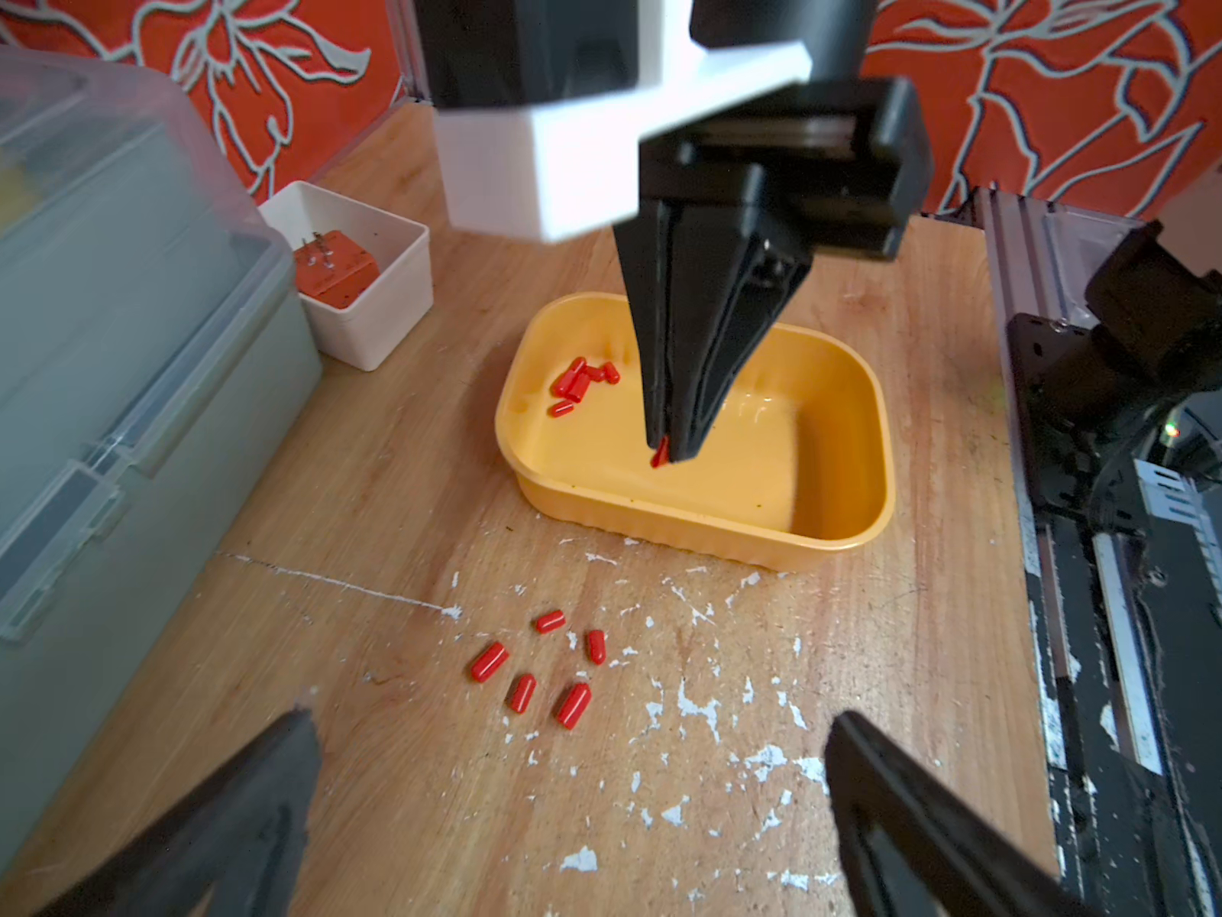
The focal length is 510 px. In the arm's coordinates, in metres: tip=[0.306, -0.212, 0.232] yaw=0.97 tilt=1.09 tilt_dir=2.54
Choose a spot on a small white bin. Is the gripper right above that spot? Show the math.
Small white bin: pixel (377, 319)
Going straight down, the gripper lands at: (567, 801)
Gap right in the picture: about -0.144 m
Gap up in the picture: about 0.294 m
Picture right, in the arm's axes = (cos(yaw), sin(yaw)) = (cos(0.97), sin(0.97)) = (0.565, 0.825)
Picture up, in the arm's axes = (-sin(yaw), cos(yaw)) = (-0.825, 0.565)
Move = gap right * picture right + gap up * picture up = -0.144 * (0.565, 0.825) + 0.294 * (-0.825, 0.565) = (-0.324, 0.047) m
Goal = tip + move = (0.306, -0.212) + (-0.324, 0.047) = (-0.018, -0.165) m
Distance to move = sqrt((-0.324)^2 + 0.047^2) = 0.327 m
Lined up (within 0.02 m)? 0.327 >= 0.02, so no
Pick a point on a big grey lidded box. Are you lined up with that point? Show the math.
Big grey lidded box: pixel (21, 357)
Going straight down, the gripper lands at: (567, 801)
Gap right in the picture: about -0.235 m
Gap up in the picture: about 0.145 m
Picture right, in the arm's axes = (cos(yaw), sin(yaw)) = (cos(0.97), sin(0.97)) = (0.565, 0.825)
Picture up, in the arm's axes = (-sin(yaw), cos(yaw)) = (-0.825, 0.565)
Move = gap right * picture right + gap up * picture up = -0.235 * (0.565, 0.825) + 0.145 * (-0.825, 0.565) = (-0.252, -0.112) m
Goal = tip + move = (0.306, -0.212) + (-0.252, -0.112) = (0.054, -0.324) m
Distance to move = sqrt((-0.252)^2 + (-0.112)^2) = 0.276 m
Lined up (within 0.02 m)? 0.276 >= 0.02, so no
